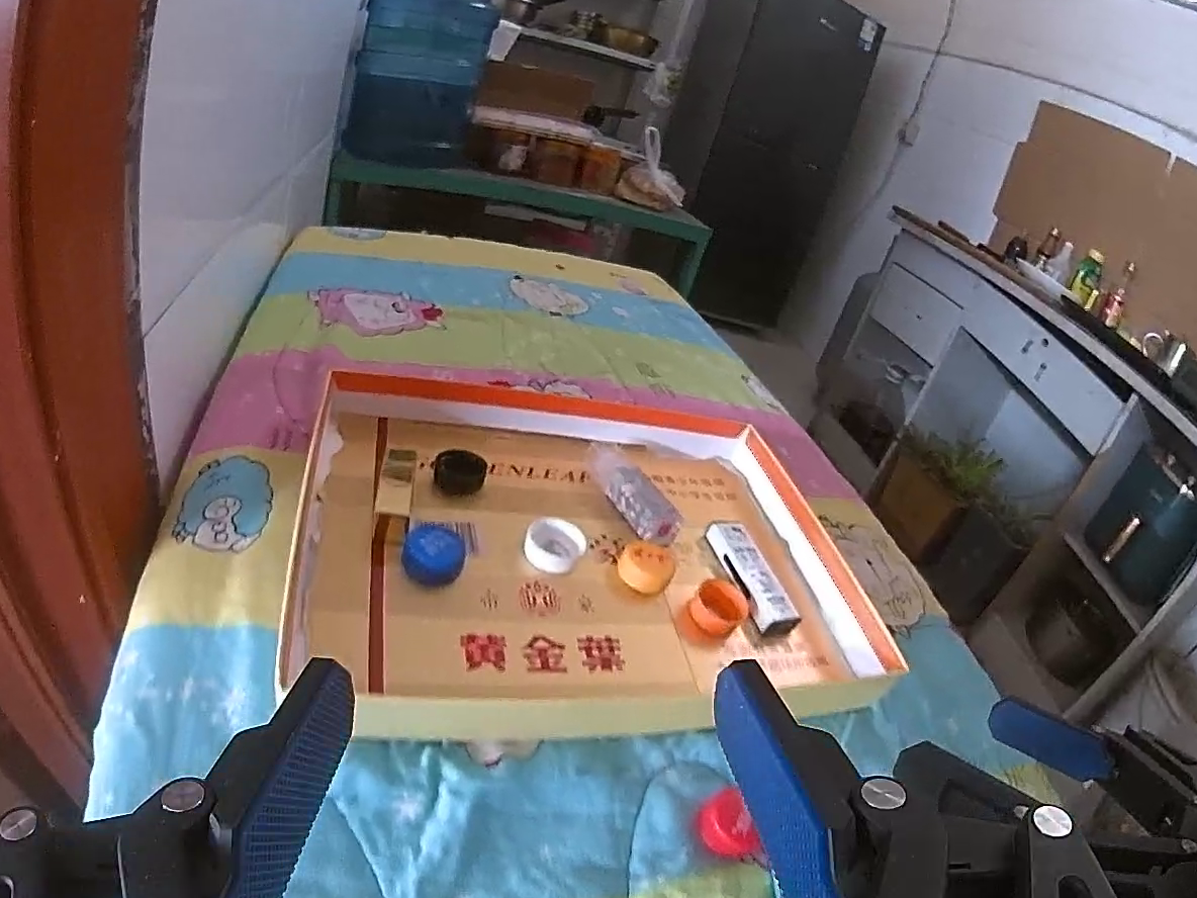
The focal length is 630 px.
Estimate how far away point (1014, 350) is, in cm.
105.6
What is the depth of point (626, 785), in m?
0.23
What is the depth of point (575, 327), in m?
0.60
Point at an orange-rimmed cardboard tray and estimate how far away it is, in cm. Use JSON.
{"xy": [508, 651], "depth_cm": 27.4}
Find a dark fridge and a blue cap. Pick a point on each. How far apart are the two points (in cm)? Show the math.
Dark fridge: pixel (783, 59), depth ≈ 169.1 cm
Blue cap: pixel (435, 556), depth ≈ 28.5 cm
Gap in the image plane ≈ 185.3 cm
Depth gap = 169.1 - 28.5 = 140.6 cm
Straight-line distance = √(gap in the image plane² + depth gap²) = √(185.3² + 140.6²) = 232.6 cm
